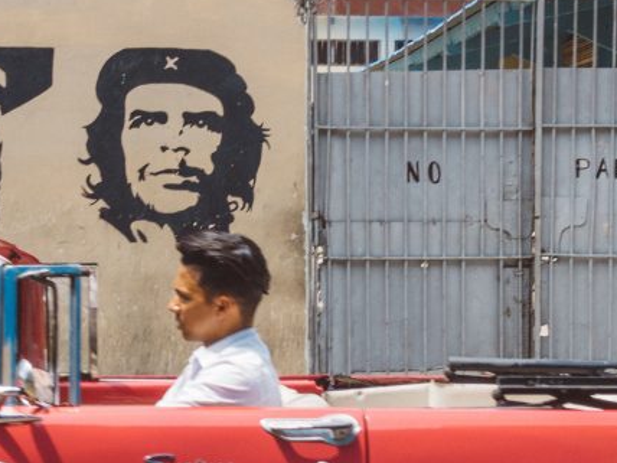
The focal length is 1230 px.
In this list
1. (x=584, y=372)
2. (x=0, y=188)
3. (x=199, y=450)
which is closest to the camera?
(x=199, y=450)

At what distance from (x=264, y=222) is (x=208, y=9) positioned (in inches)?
54.8

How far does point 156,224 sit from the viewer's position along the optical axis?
307 inches

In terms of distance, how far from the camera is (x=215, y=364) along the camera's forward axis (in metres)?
3.20

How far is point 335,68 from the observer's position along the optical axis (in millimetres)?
7966

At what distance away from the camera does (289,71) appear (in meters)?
7.85

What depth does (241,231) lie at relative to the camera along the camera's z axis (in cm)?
767

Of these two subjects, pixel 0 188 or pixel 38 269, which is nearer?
pixel 38 269

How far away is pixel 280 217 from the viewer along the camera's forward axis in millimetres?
7871

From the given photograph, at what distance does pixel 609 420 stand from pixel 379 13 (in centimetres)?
547

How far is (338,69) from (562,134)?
152cm

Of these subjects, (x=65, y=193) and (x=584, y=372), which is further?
(x=65, y=193)

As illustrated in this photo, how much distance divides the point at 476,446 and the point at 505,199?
5.46m

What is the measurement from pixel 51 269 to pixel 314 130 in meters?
5.11

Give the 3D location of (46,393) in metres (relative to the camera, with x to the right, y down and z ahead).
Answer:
(-0.61, 0.37, 2.83)

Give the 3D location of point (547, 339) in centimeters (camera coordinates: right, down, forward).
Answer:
(154, 70, 808)

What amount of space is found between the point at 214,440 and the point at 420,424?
466 mm

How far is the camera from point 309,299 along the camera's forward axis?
793 centimetres

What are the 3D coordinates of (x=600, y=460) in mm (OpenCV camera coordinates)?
(637, 502, 2733)

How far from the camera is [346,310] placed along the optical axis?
801 centimetres

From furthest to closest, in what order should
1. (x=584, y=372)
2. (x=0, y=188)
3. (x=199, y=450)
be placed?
1. (x=0, y=188)
2. (x=584, y=372)
3. (x=199, y=450)

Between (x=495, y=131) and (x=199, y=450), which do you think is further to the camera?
(x=495, y=131)

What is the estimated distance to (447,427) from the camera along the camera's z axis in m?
2.78
